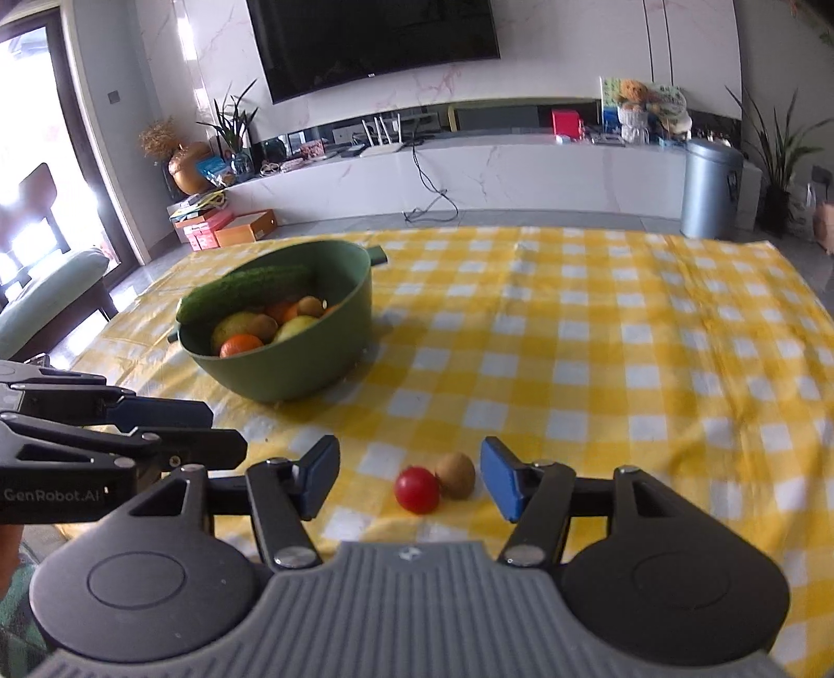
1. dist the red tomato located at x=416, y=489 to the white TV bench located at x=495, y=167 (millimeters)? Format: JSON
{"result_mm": 1607}
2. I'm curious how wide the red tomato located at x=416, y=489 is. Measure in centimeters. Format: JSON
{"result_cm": 3.1}
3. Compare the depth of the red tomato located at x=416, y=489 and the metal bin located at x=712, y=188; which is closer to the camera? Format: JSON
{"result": "red tomato"}
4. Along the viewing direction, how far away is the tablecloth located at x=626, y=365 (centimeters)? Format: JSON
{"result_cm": 29.8}
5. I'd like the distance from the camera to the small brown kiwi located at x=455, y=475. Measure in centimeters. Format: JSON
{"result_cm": 23.4}
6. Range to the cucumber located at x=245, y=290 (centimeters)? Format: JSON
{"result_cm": 36.0}
